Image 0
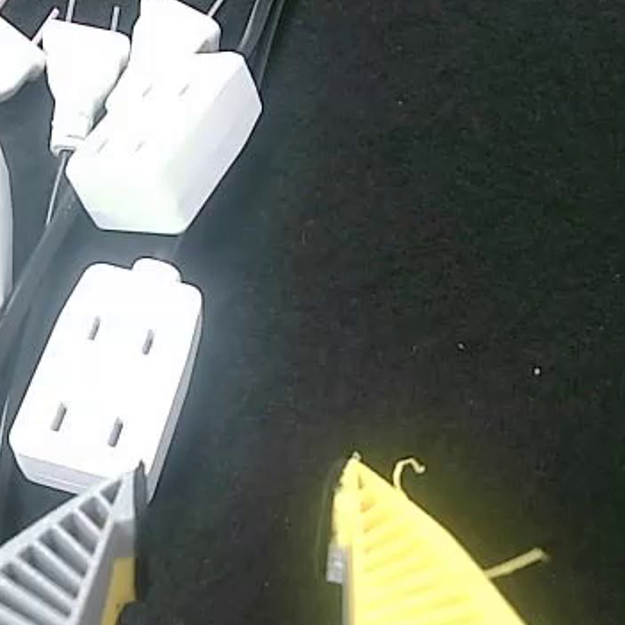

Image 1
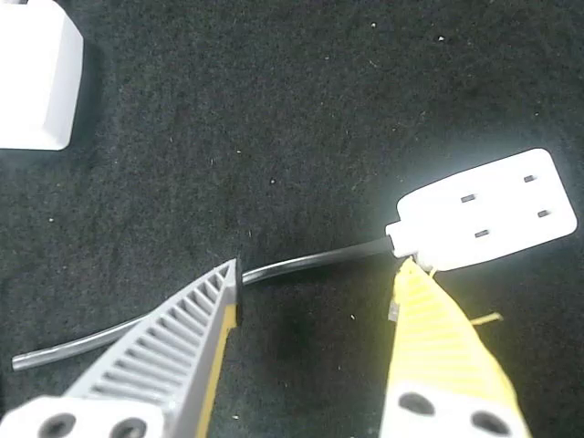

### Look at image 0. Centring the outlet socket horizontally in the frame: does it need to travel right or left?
right

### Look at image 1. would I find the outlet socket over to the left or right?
right

